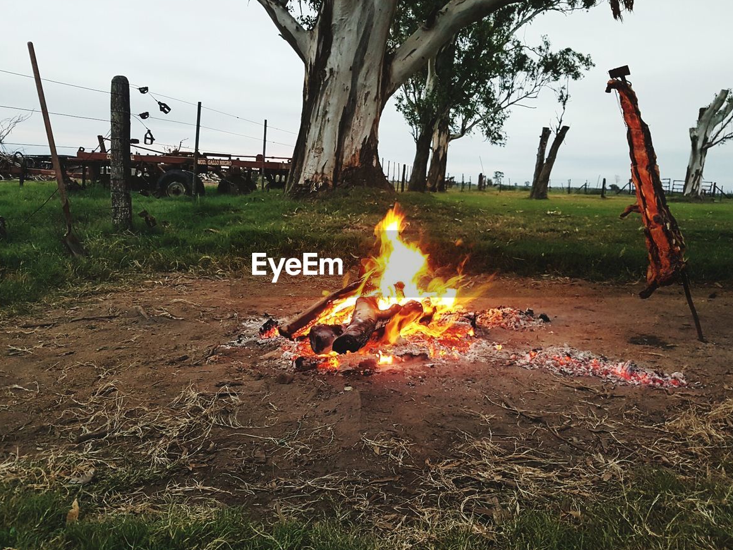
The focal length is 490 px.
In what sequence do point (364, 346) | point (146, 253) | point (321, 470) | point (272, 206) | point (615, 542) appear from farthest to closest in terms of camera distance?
1. point (272, 206)
2. point (146, 253)
3. point (364, 346)
4. point (321, 470)
5. point (615, 542)

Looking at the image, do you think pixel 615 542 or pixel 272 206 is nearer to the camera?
pixel 615 542

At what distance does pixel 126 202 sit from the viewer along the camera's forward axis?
324 inches

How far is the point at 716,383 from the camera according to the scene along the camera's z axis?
3.73m

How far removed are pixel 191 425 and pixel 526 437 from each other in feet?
6.64

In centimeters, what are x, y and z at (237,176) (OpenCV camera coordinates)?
(-482, -366, 1795)

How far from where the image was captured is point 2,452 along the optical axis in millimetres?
2665

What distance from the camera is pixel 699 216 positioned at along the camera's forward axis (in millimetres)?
17587

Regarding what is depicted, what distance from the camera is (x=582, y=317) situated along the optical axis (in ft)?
17.8

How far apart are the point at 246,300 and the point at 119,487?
3.56m

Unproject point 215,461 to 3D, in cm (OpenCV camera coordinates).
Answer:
(-83, 102, 268)

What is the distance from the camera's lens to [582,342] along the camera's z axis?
455 cm

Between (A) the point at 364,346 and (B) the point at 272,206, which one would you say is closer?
(A) the point at 364,346

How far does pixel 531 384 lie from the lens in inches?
143

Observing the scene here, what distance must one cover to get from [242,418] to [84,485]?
0.92 meters

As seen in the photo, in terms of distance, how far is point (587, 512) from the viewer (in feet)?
7.65

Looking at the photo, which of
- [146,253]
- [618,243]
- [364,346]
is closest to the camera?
[364,346]

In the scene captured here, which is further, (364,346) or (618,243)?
(618,243)

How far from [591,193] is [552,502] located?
57.2 metres

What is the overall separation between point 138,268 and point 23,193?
29.0 ft

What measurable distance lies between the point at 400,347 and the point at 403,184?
121ft

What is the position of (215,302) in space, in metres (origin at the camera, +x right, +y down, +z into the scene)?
(-1.78, 0.32, 5.70)

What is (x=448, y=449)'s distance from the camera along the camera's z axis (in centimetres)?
283
